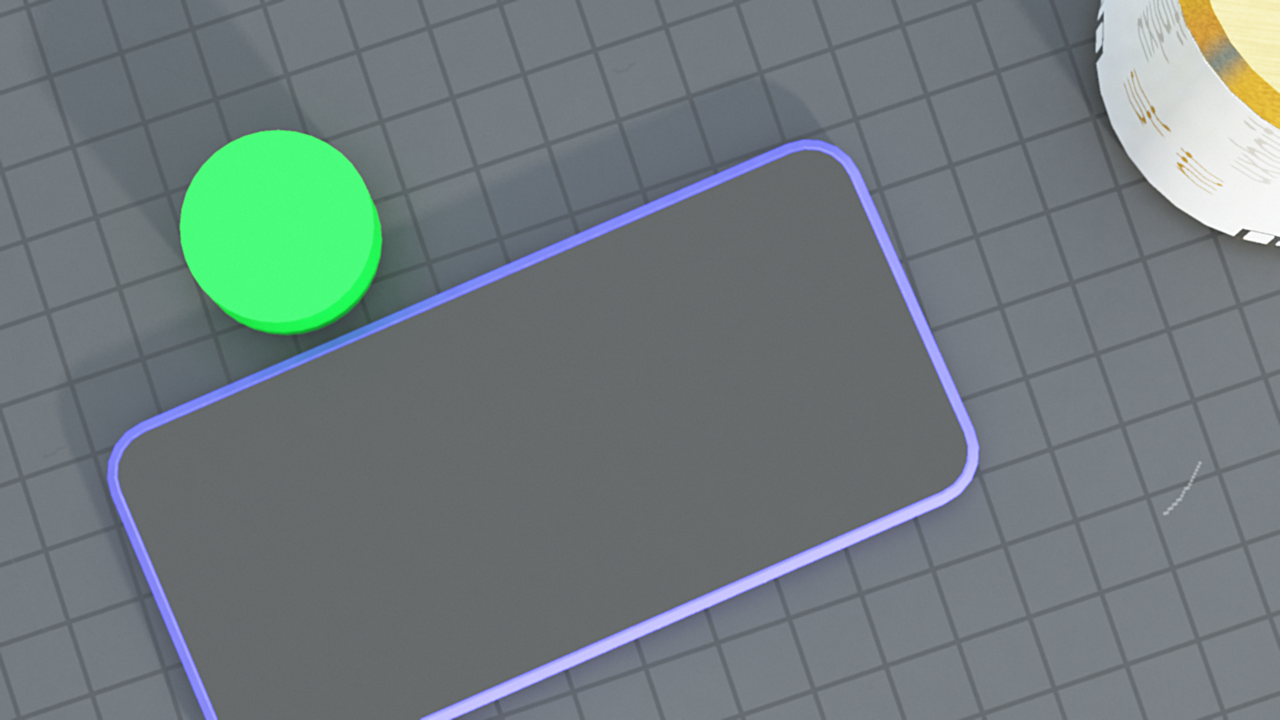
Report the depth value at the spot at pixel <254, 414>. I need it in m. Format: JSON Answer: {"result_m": 0.725}
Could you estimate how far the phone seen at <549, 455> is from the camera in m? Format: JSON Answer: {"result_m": 0.724}
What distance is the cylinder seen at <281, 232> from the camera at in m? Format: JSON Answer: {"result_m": 0.716}
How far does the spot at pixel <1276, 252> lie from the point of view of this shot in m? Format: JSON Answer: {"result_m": 0.736}
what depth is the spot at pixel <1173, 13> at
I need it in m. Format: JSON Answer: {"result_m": 0.641}
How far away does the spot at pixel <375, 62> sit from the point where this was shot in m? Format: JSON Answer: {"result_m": 0.740}
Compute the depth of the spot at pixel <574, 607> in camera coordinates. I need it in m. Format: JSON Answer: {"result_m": 0.722}
